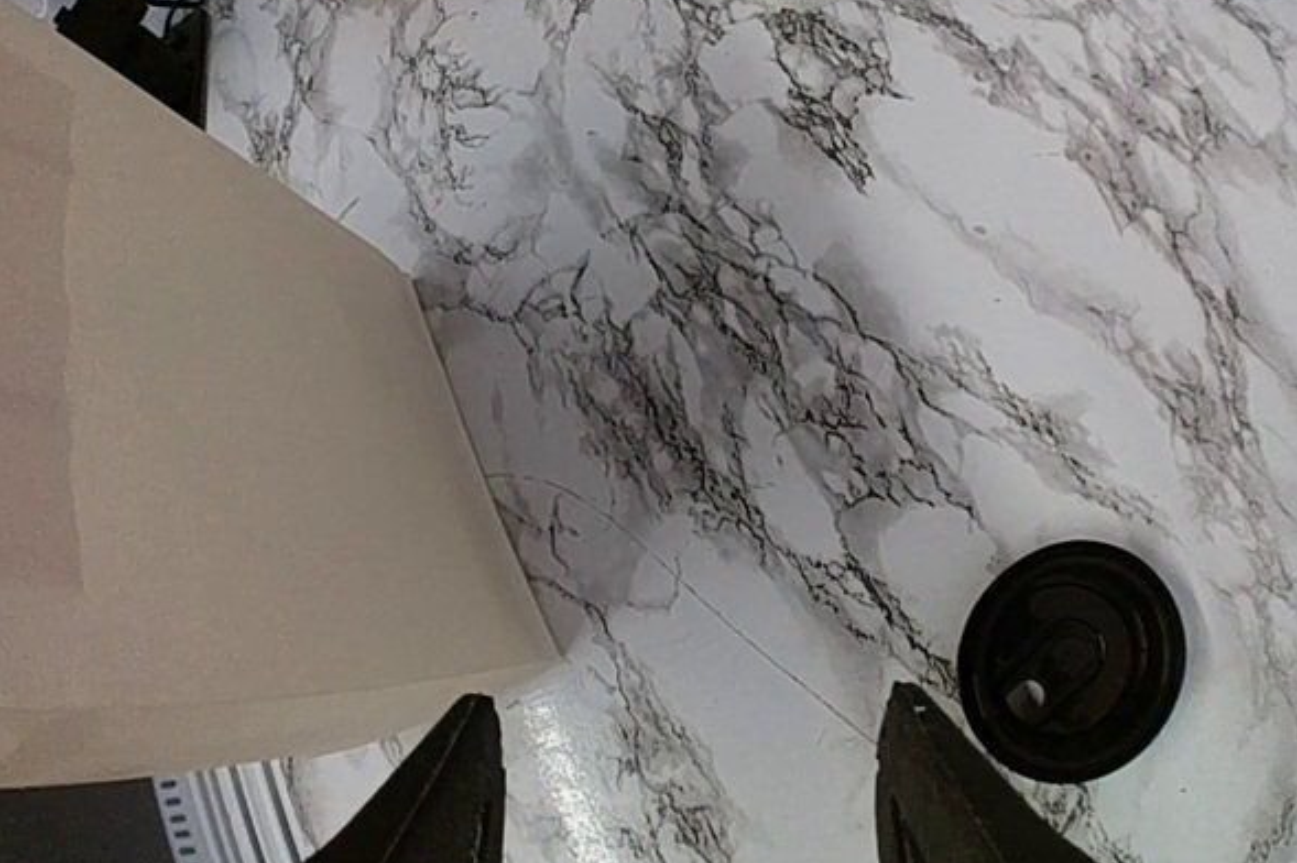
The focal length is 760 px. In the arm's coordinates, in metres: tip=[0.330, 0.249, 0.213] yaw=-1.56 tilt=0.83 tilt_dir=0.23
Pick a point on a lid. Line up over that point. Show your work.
Lid: pixel (1073, 659)
Going straight down, the gripper lands at: (806, 654)
Gap right in the picture ≈ 0.104 m
Gap up in the picture ≈ -0.011 m
Picture right, in the arm's axes = (cos(yaw), sin(yaw)) = (cos(-1.56), sin(-1.56)) = (0.011, -1.000)
Picture up, in the arm's axes = (-sin(yaw), cos(yaw)) = (1.000, 0.011)
Move = gap right · picture right + gap up · picture up = 0.104 · (0.011, -1.000) + (-0.011) · (1.000, 0.011) = (-0.010, -0.104) m
Goal = tip + move = (0.330, 0.249) + (-0.010, -0.104) = (0.320, 0.145) m
Length of the move = √((-0.010)² + (-0.104)²) = 0.104 m
Lined up before moving (within 0.02 m)? 0.104 ≥ 0.02, so no
